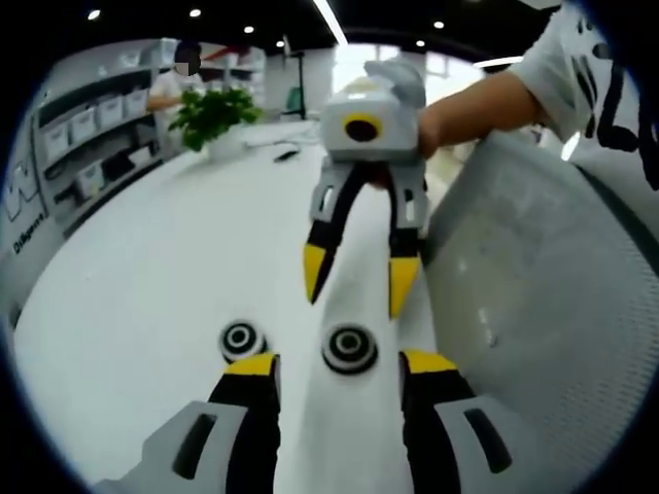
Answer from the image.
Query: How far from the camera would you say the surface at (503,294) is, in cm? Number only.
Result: 16.0
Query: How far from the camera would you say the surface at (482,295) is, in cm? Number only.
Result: 18.5
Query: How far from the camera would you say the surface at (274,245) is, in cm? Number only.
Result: 28.7
